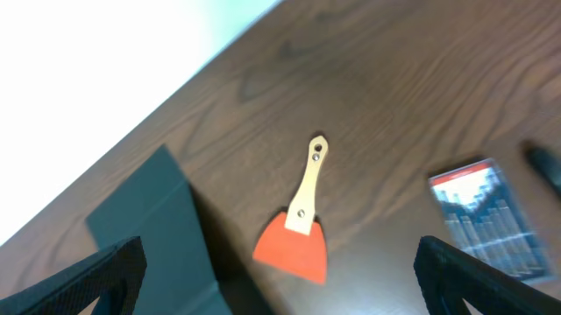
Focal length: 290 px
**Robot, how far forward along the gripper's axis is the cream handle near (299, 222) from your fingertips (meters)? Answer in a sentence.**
Along the gripper's pointing direction, the cream handle near (299, 222) lies ahead of the fingertips by 0.24 meters.

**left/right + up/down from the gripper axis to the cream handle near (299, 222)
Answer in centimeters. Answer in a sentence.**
To center the cream handle near (299, 222) on the tool axis, the gripper moves 3 centimeters right and 17 centimeters down.

